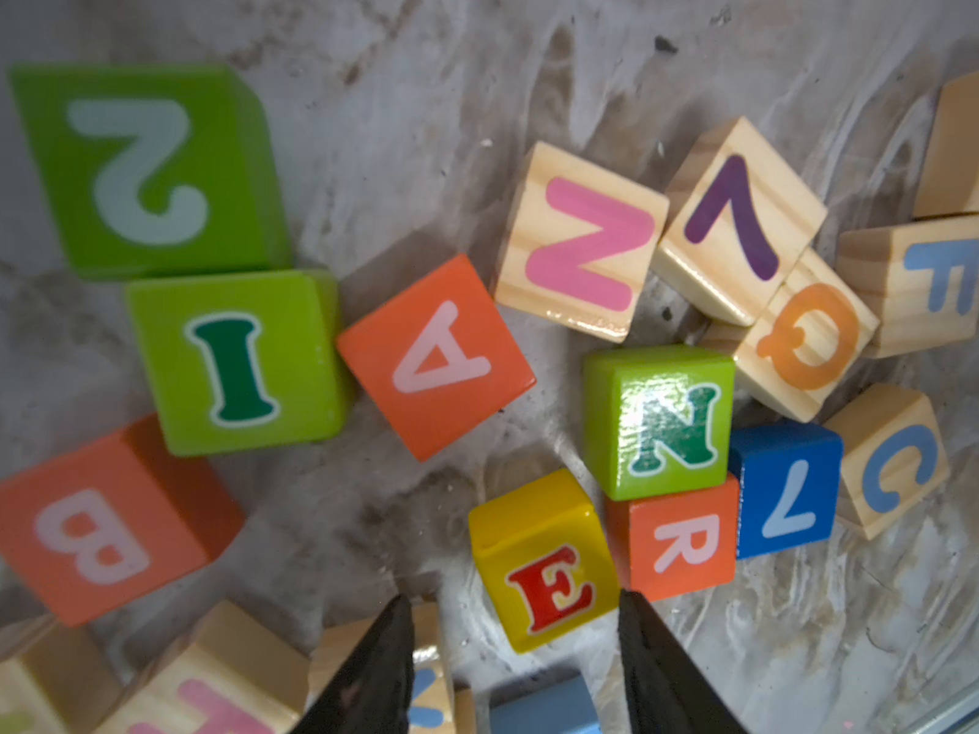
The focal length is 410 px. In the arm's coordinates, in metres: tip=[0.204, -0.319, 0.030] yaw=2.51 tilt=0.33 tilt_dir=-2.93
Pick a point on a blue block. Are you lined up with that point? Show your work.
Blue block: at (783, 457)
Going straight down, the gripper lands at: (522, 615)
Offset right in the image ~ 0.068 m
Offset up in the image ~ 0.029 m
Image right, in the arm's axes = (cos(yaw), sin(yaw)) = (cos(2.51), sin(2.51)) = (-0.807, 0.590)
Image up, in the arm's axes = (-sin(yaw), cos(yaw)) = (-0.590, -0.807)
Move = offset right * image right + offset up * image up = 0.068 * (-0.807, 0.590) + 0.029 * (-0.590, -0.807) = (-0.072, 0.017) m
New position = tip + move = (0.204, -0.319) + (-0.072, 0.017) = (0.132, -0.302) m
Length of the move = sqrt((-0.072)**2 + 0.017**2) = 0.074 m
Lined up (within 0.02 m)? 0.074 >= 0.02, so no
